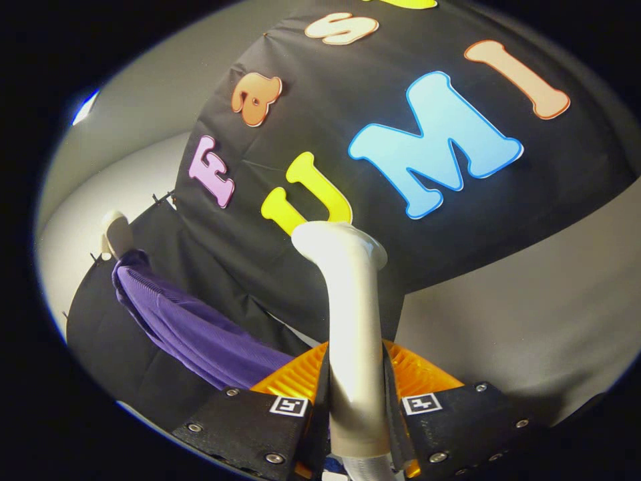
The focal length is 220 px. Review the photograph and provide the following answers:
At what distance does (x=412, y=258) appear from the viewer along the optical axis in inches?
23.38

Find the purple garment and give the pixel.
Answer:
[187,327]

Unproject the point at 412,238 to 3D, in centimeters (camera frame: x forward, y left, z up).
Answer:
(56.6, -25.1, 0.9)

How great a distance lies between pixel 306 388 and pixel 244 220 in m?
0.881

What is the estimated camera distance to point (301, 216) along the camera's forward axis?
0.740 meters

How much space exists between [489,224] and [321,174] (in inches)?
19.18

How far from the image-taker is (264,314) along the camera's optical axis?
3.568ft

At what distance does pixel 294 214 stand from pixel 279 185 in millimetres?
128

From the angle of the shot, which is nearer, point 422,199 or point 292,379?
point 292,379

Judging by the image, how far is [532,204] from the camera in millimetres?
322

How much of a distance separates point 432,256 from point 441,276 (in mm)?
83

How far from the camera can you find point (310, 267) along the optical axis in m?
0.831

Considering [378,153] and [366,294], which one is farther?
[378,153]

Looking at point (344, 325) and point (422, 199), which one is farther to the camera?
point (422, 199)

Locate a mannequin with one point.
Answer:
(116, 230)

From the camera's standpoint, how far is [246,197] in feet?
2.686

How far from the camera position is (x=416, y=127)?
1.326ft

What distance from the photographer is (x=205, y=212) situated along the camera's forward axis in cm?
99.5

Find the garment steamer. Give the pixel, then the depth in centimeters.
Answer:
[350,321], 11.5 centimeters

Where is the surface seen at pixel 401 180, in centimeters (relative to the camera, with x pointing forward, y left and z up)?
(49.9, -19.6, 17.5)
